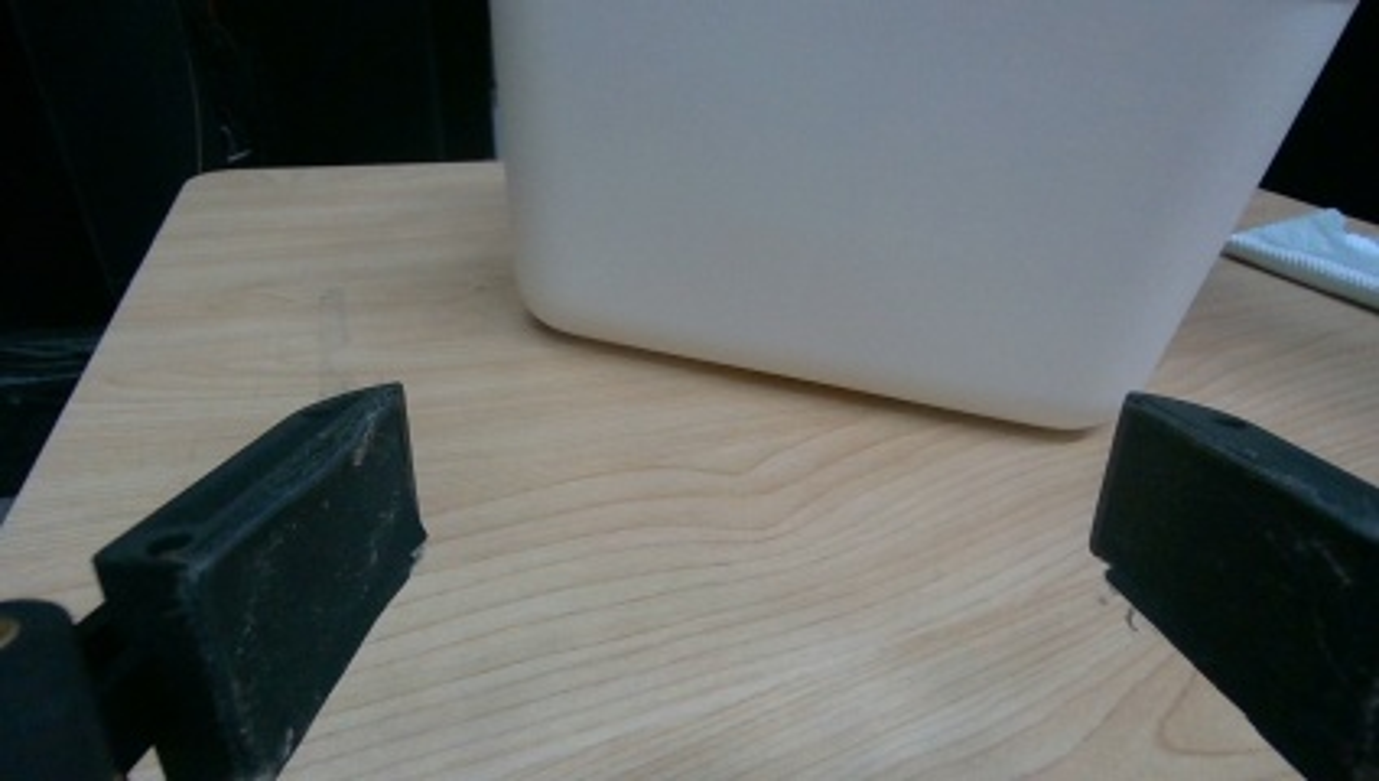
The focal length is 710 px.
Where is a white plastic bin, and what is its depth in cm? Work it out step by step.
Location: (883, 196)
Opposite edges: (515, 213), (1237, 213)
Size in the image = 1237 - 515 = 722 px
Physical size ~ 23.1 cm
Distance from the camera = focal length * physical size / size in the image = 710 * 23.1 / 722 = 22.7 cm
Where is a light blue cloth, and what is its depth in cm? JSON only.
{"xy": [1305, 248], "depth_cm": 43.9}
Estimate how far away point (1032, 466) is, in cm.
24.5
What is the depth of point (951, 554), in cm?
20.7
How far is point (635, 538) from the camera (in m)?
0.203
